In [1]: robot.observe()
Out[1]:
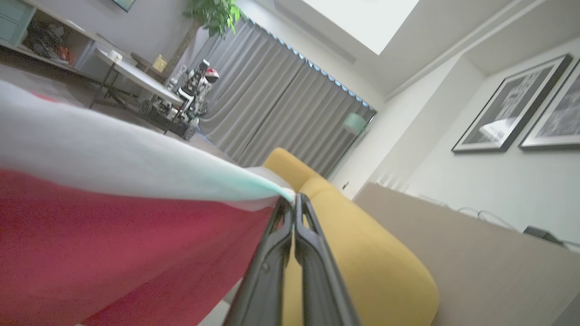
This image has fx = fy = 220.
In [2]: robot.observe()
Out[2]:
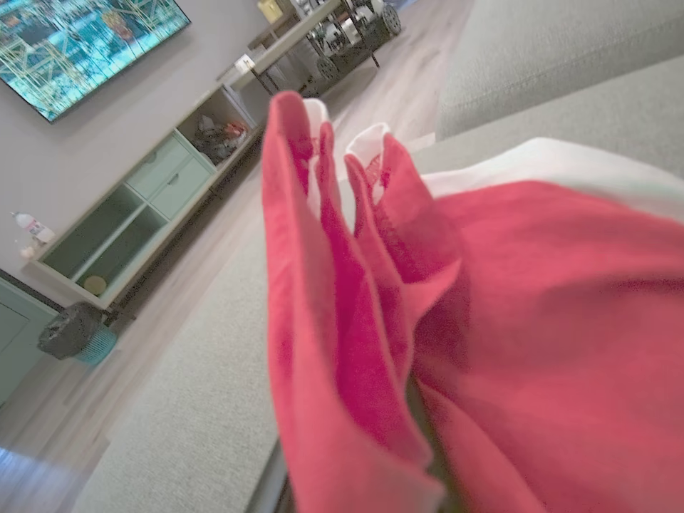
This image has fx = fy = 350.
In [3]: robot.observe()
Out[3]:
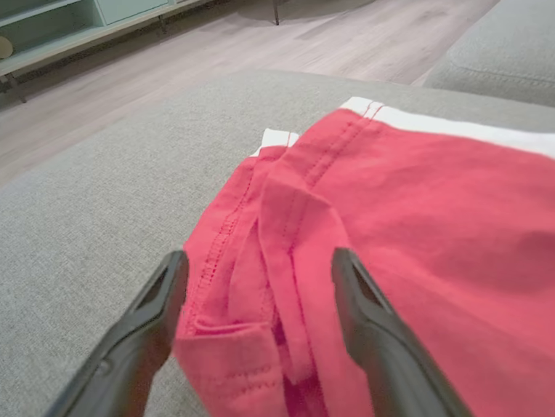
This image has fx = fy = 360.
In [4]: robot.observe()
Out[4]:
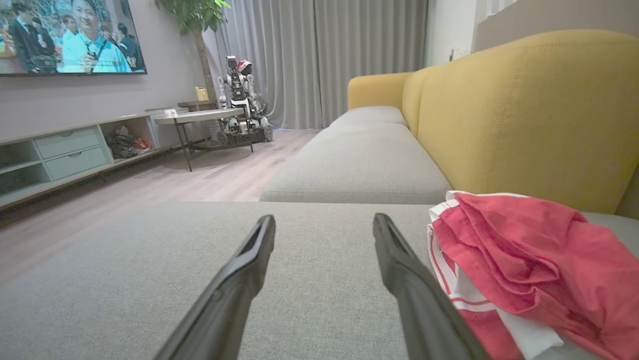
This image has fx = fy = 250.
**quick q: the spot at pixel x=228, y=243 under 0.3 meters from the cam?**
No

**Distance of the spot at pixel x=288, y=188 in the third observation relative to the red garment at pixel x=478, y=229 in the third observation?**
About 0.07 meters

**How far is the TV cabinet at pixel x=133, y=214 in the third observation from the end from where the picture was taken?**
About 1.90 meters

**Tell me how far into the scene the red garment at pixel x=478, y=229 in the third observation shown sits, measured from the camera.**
About 0.12 meters

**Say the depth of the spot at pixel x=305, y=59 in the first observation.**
About 3.68 meters

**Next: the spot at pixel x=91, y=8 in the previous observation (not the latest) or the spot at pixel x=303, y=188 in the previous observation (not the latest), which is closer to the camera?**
The spot at pixel x=303, y=188 in the previous observation (not the latest)

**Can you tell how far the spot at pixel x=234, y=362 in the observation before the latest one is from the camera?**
About 0.11 meters

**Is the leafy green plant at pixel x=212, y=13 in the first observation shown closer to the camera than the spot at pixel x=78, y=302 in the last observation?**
No

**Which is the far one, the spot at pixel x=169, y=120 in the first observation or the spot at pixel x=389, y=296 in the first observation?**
The spot at pixel x=169, y=120 in the first observation

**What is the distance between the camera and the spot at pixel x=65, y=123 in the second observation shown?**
About 1.98 meters

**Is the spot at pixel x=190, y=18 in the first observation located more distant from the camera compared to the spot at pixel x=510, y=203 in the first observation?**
Yes

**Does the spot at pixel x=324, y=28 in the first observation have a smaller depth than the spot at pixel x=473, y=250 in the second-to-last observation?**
No

